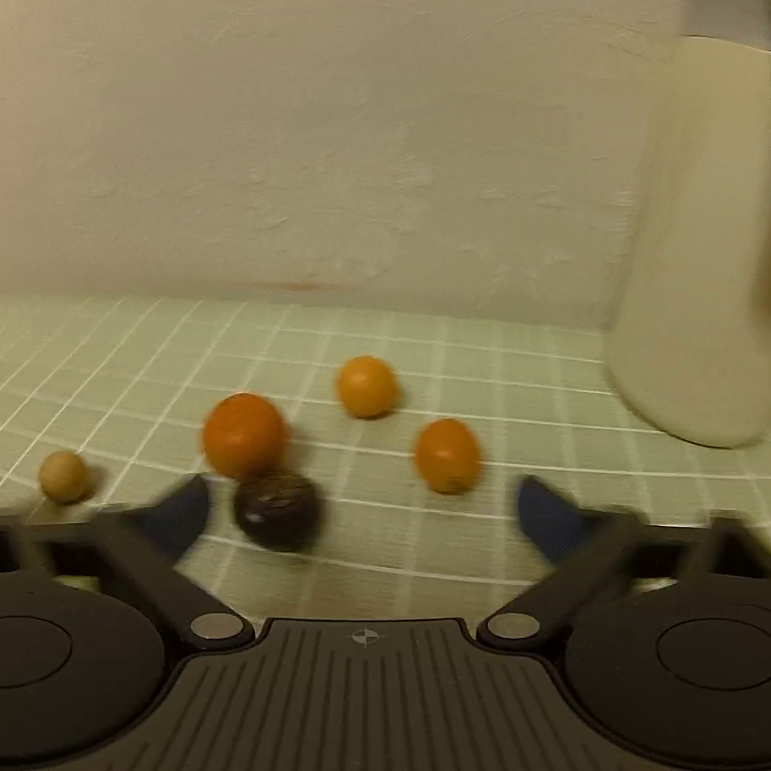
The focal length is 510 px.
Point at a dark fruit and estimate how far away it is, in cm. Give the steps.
Position in the image: (277, 510)
Edge pixels: (234, 512), (320, 512)
Apparent span = 320 - 234 = 86 px
Real span ≈ 3.6 cm
Distance from the camera = focal length × real span / apparent span = 510 × 3.6 / 86 = 21.3 cm
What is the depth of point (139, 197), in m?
0.381
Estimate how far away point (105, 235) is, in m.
0.408
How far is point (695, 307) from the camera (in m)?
0.212
